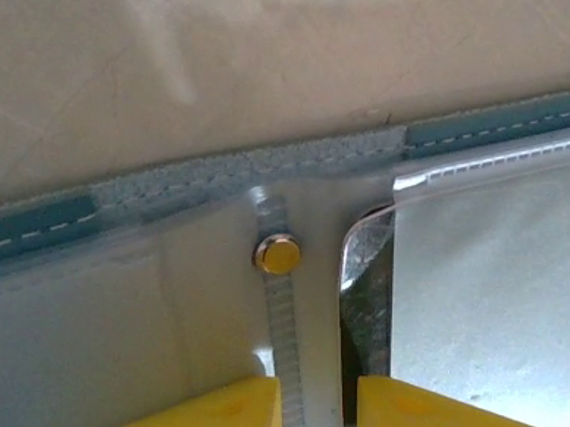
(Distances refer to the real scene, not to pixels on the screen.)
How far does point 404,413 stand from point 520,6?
0.059 m

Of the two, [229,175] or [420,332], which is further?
[420,332]

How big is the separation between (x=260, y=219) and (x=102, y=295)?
23mm

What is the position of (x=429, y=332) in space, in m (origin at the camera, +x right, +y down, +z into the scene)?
(0.025, 0.020, 0.099)

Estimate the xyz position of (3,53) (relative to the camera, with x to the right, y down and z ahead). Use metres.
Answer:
(-0.031, -0.018, 0.064)

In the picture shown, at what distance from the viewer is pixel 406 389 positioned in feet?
0.271

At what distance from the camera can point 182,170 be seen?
75 millimetres

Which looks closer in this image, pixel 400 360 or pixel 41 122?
pixel 41 122

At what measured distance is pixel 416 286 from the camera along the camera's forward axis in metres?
0.094

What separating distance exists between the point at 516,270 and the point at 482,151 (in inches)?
0.98

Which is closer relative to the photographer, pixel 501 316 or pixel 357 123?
pixel 357 123

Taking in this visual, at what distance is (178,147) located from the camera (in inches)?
2.94

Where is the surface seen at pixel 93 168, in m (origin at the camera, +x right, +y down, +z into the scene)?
(-0.024, -0.006, 0.073)

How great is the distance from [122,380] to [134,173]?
0.032m

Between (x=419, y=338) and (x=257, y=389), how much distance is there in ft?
0.102

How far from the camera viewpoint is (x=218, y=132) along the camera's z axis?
2.97 inches

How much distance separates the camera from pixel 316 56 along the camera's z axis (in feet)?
0.245

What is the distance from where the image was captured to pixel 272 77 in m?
0.074

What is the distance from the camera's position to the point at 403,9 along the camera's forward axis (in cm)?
7.5

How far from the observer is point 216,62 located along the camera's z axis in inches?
2.80
